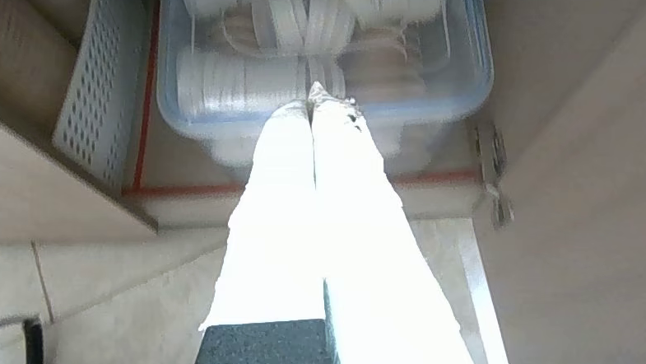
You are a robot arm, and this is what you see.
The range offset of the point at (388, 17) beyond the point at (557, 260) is 3.2 inches.
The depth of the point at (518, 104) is 19.3 inches.
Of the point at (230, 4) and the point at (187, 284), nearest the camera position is the point at (230, 4).
